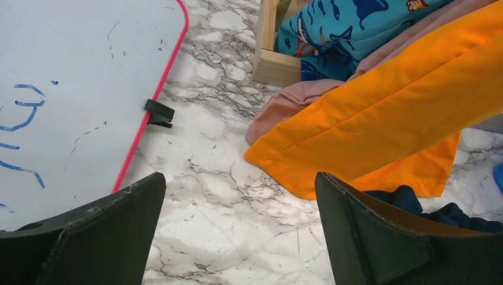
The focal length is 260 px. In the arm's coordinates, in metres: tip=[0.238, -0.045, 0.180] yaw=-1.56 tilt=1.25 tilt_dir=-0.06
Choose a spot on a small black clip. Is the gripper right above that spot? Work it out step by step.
Small black clip: at (163, 113)
Going straight down, the gripper lands at: (215, 211)
Gap right in the picture ≈ -0.066 m
Gap up in the picture ≈ 0.099 m
Picture right, in the arm's axes = (cos(yaw), sin(yaw)) = (cos(-1.56), sin(-1.56)) = (0.011, -1.000)
Picture up, in the arm's axes = (-sin(yaw), cos(yaw)) = (1.000, 0.011)
Move = gap right × picture right + gap up × picture up = -0.066 × (0.011, -1.000) + 0.099 × (1.000, 0.011) = (0.098, 0.067) m
Target = tip + move = (0.238, -0.045) + (0.098, 0.067) = (0.336, 0.022) m
Length of the move = √(0.098² + 0.067²) = 0.119 m
Lined up (within 0.02 m)? 0.119 ≥ 0.02, so no
